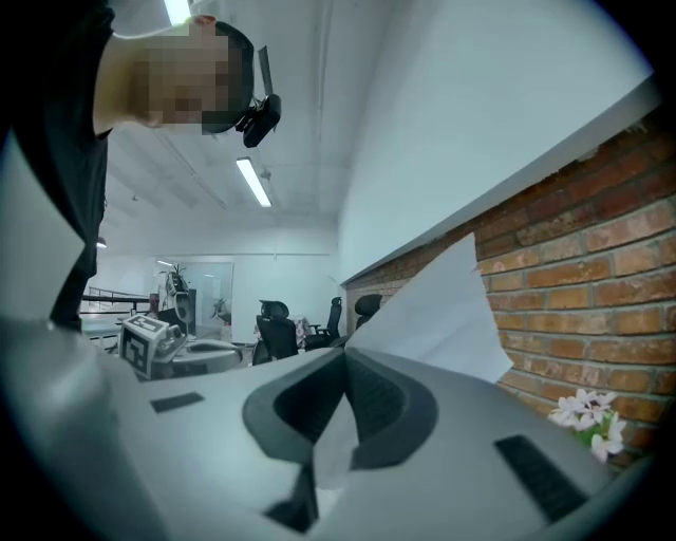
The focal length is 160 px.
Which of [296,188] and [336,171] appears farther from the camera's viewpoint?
[296,188]

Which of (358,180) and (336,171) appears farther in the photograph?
(336,171)

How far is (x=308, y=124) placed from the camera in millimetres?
1592

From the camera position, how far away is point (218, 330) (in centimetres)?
309.9

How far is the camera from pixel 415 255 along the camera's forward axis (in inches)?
35.50

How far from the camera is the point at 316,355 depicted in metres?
0.10

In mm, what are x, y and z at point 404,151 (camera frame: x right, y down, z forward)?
(316, -617, 698)

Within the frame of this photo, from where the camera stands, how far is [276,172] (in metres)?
2.43

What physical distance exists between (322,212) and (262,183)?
175.6cm

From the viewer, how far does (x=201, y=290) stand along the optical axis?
3211mm

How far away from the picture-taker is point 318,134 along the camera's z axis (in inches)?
69.51

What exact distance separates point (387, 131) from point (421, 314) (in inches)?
49.32

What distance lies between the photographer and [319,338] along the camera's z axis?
2.67 m

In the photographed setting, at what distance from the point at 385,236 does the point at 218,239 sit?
4.34 meters

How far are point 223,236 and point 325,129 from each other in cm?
355.3

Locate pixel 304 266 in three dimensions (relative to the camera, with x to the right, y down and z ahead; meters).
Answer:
(-0.919, -0.046, 3.651)

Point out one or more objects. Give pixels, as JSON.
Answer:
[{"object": "brick wall", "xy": [592, 243]}]

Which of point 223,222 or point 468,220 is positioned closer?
point 468,220
